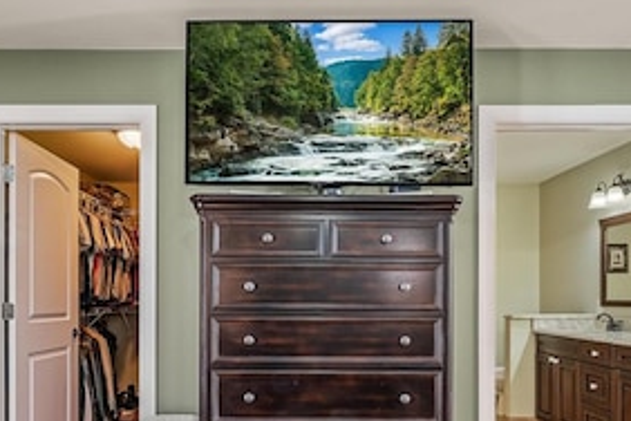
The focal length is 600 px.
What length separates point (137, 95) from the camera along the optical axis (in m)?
3.13

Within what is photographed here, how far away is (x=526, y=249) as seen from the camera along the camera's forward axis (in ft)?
21.9

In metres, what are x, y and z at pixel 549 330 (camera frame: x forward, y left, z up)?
(5.24, -2.02, -1.07)

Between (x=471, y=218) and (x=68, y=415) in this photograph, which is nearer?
(x=471, y=218)

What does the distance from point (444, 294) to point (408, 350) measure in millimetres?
267

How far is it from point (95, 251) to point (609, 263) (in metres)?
4.25

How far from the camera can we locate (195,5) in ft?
8.94

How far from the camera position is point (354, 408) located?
2.35 metres

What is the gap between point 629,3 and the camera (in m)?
2.76

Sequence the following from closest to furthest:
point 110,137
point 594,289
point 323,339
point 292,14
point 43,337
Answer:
1. point 323,339
2. point 292,14
3. point 43,337
4. point 110,137
5. point 594,289

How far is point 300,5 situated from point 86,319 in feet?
10.2

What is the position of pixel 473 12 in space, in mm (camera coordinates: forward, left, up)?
(2819, -679, 837)

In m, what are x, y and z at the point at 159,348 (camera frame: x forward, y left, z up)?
(2.92, 0.78, -0.70)

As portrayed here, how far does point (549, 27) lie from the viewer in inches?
117

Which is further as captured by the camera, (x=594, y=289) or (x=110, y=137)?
(x=594, y=289)

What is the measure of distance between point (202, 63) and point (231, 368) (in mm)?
1377

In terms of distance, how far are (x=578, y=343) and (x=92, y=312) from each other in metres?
3.83

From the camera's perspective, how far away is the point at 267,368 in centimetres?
236

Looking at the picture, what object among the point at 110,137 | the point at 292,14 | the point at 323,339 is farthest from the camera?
the point at 110,137

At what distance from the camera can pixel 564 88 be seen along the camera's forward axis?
10.5 feet

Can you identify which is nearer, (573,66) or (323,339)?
(323,339)

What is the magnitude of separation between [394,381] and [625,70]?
6.64 ft

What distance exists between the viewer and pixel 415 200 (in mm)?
2418
